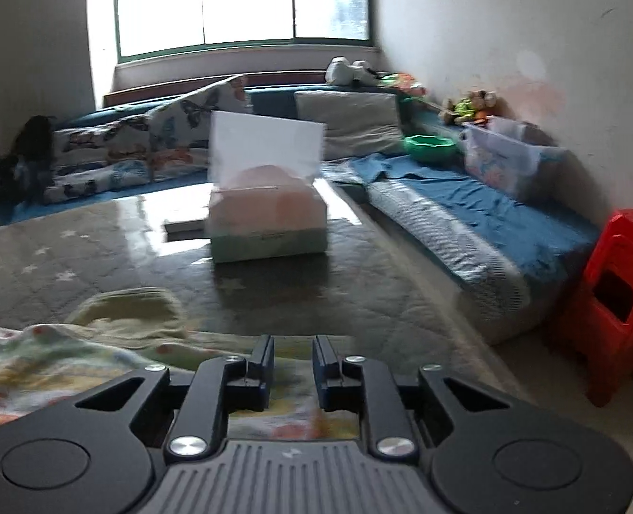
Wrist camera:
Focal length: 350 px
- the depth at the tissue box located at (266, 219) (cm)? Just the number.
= 31.8
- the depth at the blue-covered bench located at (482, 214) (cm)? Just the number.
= 115.1
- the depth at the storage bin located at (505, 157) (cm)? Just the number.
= 127.8
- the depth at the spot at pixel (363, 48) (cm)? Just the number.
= 249.5
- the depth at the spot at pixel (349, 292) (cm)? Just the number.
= 29.5
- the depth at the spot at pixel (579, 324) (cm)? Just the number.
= 92.3
